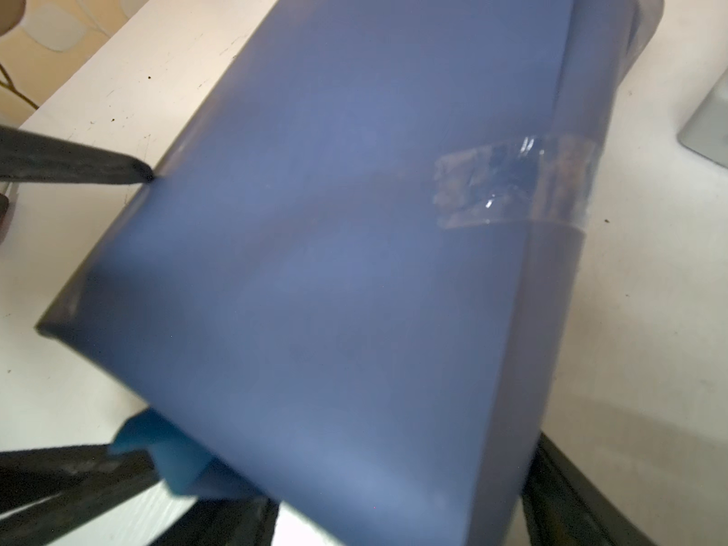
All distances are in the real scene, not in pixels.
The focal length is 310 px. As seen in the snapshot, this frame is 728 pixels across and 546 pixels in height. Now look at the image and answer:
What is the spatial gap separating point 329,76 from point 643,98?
0.511ft

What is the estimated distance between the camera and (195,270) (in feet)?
0.29

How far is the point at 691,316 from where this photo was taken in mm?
99

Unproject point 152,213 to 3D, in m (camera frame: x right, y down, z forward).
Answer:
(-0.071, -0.019, 0.113)

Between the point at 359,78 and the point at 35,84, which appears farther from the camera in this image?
the point at 35,84

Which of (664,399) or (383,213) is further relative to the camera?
(664,399)

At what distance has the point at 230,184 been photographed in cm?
10.3

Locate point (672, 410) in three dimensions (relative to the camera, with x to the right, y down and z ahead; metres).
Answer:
(0.104, 0.043, 0.093)

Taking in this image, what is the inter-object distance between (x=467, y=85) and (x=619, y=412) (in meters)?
0.11

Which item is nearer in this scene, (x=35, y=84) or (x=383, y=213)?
(x=383, y=213)

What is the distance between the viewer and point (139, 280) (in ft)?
0.32

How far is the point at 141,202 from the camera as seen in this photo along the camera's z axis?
12.1 cm

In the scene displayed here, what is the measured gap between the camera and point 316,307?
0.228 feet

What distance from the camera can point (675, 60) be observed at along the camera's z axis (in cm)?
13.9

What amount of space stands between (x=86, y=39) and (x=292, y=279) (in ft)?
2.34

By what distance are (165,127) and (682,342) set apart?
0.40 m

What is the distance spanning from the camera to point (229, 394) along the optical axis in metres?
0.07

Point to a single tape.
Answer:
(512, 180)
